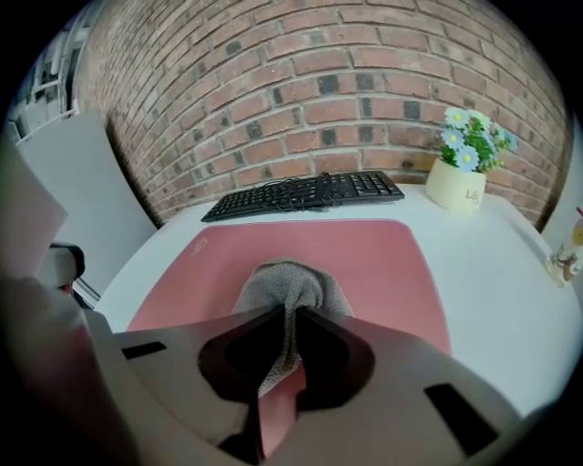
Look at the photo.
what is distance of the spot at (237, 237) to the camera -> roughly 23.4 cm
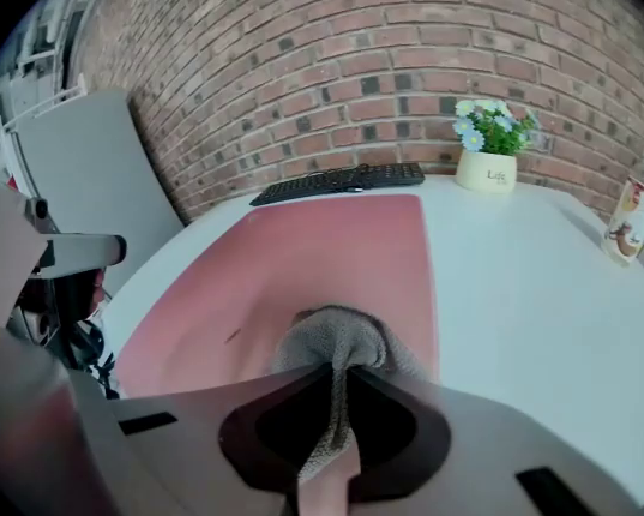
what is distance of the spot at (487, 189) to the camera -> roughly 26.1 cm
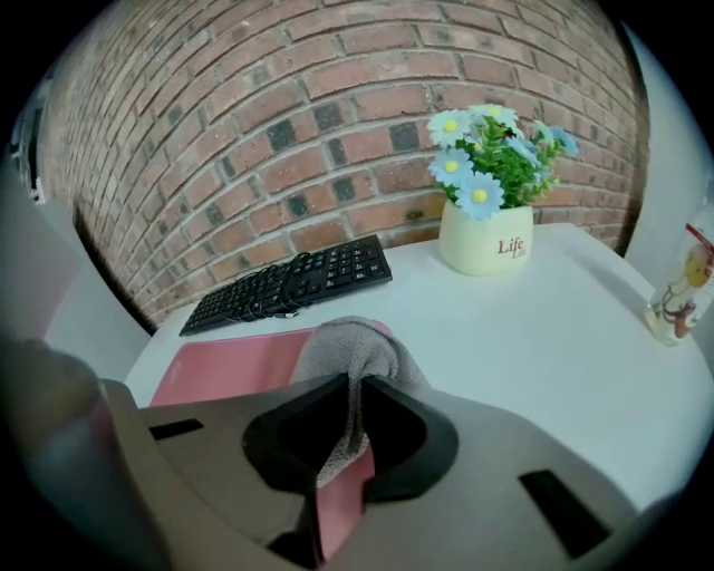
what is distance of the spot at (364, 348) to the camera -> roughly 10.9 cm
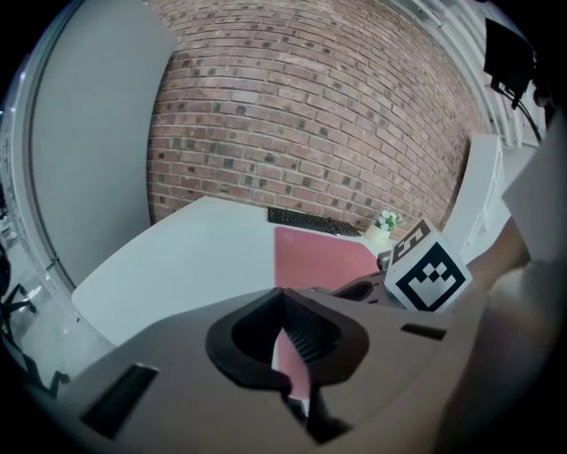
what is distance of the spot at (308, 296) to the camera -> roughly 8.9 cm
